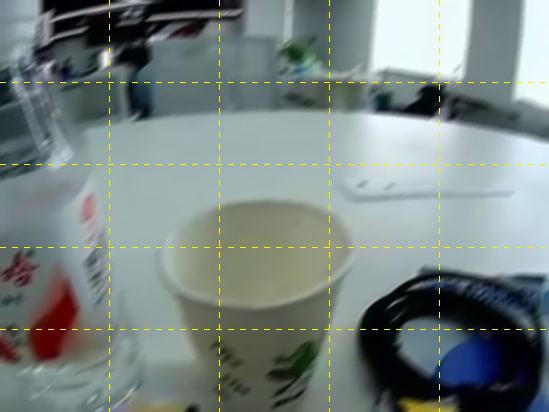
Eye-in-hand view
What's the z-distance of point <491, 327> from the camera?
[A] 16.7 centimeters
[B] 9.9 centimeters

[A]

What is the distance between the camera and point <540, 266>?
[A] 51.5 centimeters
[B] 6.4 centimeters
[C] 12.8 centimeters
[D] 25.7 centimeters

[D]

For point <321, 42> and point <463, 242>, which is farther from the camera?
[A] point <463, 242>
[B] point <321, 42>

[B]

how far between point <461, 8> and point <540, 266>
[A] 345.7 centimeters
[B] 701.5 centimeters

[A]

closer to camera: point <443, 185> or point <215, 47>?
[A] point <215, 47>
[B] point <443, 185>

[B]

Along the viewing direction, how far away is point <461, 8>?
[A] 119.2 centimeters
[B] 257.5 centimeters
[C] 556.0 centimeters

[B]

